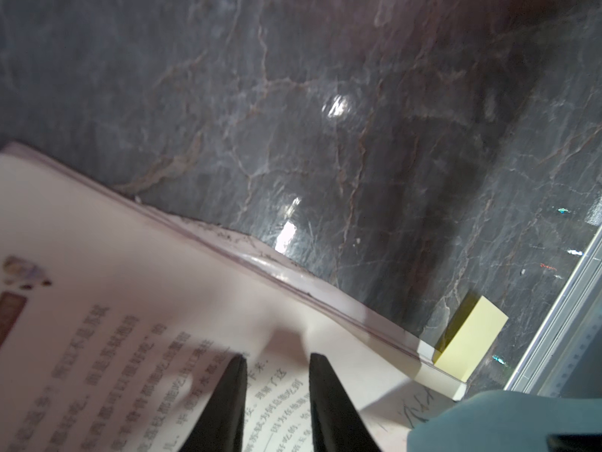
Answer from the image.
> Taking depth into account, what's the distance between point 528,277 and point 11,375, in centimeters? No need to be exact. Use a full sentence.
As the crow flies, point 528,277 to point 11,375 is 27 cm.
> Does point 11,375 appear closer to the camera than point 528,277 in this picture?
Yes.
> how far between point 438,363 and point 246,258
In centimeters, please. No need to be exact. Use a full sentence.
Going straight from point 438,363 to point 246,258 covers 15 cm.
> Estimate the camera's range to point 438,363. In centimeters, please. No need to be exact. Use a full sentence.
From where the picture was taken, point 438,363 is about 16 cm away.
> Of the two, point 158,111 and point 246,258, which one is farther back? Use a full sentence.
As for point 158,111 and point 246,258, the farther away is point 246,258.
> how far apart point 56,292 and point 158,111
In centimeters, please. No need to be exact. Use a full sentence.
Measured point to point, point 56,292 and point 158,111 are 5 cm apart.
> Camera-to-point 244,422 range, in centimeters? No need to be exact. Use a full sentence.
Measured from the camera, point 244,422 is 10 cm away.
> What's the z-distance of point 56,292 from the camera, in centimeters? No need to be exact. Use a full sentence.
In camera coordinates, point 56,292 has a depth of 6 cm.
